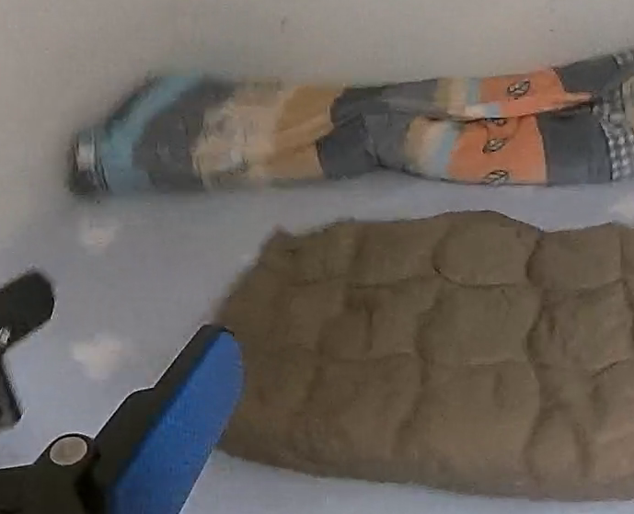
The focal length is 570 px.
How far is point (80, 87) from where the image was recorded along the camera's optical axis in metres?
1.282

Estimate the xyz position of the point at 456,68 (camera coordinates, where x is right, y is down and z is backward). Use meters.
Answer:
(0.364, -0.502, -1.419)

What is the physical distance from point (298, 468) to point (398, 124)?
2.466 feet

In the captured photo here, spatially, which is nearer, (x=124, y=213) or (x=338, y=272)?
(x=338, y=272)

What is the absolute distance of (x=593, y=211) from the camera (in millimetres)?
845

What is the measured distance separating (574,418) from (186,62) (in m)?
1.582

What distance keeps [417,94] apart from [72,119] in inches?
32.73

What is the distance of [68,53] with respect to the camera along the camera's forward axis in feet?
3.995

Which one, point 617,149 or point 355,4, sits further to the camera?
point 355,4

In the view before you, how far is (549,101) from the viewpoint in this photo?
102.3 cm

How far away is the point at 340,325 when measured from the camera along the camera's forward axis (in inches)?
21.48

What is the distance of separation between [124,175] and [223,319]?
0.766 m

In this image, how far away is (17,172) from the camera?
111.9 centimetres

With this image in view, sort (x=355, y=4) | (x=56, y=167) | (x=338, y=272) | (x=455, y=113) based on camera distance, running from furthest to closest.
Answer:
1. (x=355, y=4)
2. (x=56, y=167)
3. (x=455, y=113)
4. (x=338, y=272)

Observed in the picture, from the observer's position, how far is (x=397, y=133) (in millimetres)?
1067

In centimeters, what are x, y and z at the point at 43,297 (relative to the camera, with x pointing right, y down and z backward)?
(-10.4, 1.8, -19.6)

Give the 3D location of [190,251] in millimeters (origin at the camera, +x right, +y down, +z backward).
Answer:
(-221, -4, -968)

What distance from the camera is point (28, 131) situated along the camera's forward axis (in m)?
1.130

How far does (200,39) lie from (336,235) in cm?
123.3

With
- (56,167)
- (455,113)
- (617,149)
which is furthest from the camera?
(56,167)

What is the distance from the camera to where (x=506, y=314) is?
49.0 cm

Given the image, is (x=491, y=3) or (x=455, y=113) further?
(x=491, y=3)

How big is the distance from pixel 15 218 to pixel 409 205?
84.9cm
